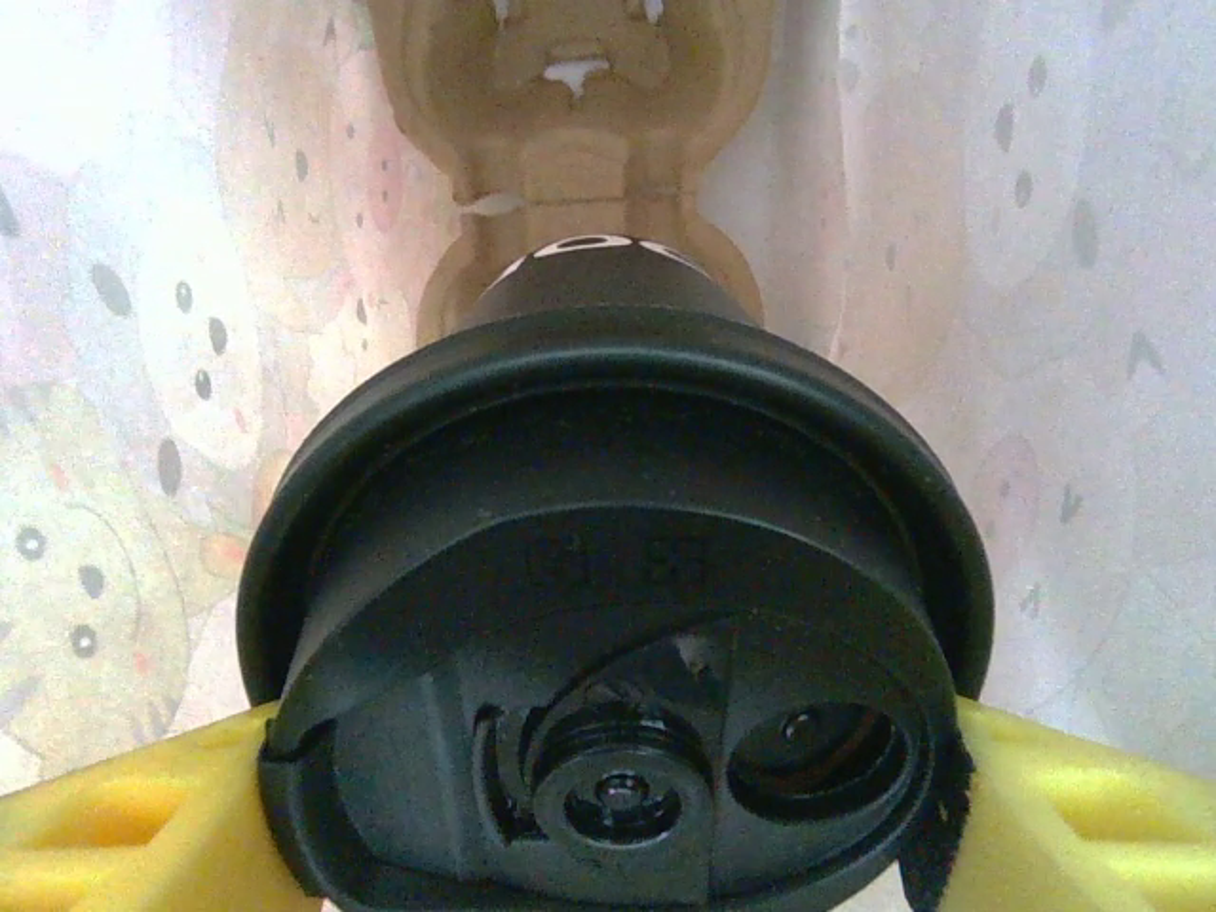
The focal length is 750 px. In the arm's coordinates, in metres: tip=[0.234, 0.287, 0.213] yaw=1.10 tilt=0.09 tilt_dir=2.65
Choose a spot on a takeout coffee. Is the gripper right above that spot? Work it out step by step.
Takeout coffee: at (608, 551)
Where the gripper would land: (611, 740)
Offset right in the picture ≈ 0.001 m
Offset up in the picture ≈ 0.034 m
Picture right, in the arm's axes = (cos(yaw), sin(yaw)) = (cos(1.10), sin(1.10)) = (0.454, 0.891)
Picture up, in the arm's axes = (-sin(yaw), cos(yaw)) = (-0.891, 0.454)
Move = offset right × picture right + offset up × picture up = 0.001 × (0.454, 0.891) + 0.034 × (-0.891, 0.454) = (-0.030, 0.016) m
Target = tip + move = (0.234, 0.287) + (-0.030, 0.016) = (0.204, 0.303) m
Length of the move = √((-0.030)² + 0.016²) = 0.034 m
Lined up (within 0.02 m)? 0.034 ≥ 0.02, so no
